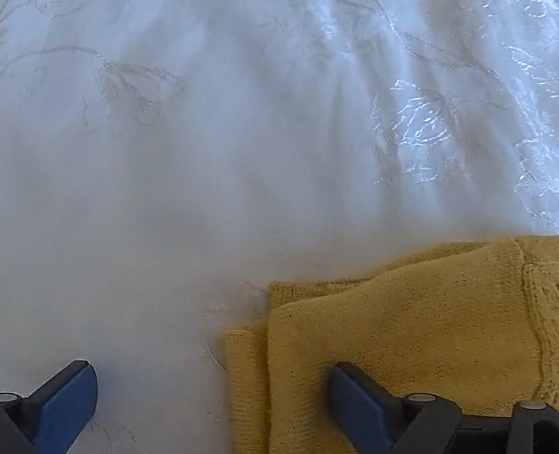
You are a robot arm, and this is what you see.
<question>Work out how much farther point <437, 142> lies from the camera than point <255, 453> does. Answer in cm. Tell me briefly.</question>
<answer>Approximately 6.5 cm.</answer>
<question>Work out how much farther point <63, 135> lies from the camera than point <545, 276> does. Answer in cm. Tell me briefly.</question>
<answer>Approximately 2.6 cm.</answer>
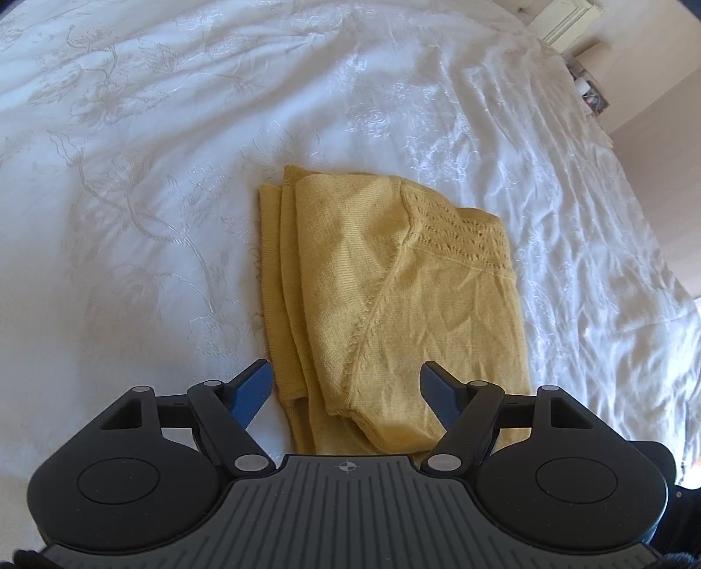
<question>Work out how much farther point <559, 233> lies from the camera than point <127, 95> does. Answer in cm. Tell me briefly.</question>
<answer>Approximately 20.9 cm.</answer>
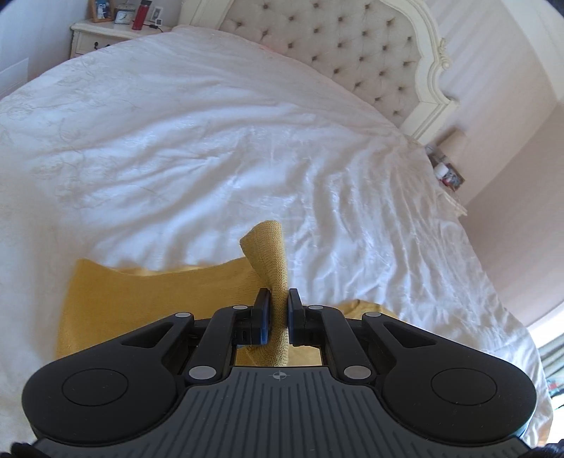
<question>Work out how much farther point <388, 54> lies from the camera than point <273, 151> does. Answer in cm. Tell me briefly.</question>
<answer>Approximately 59.9 cm.</answer>
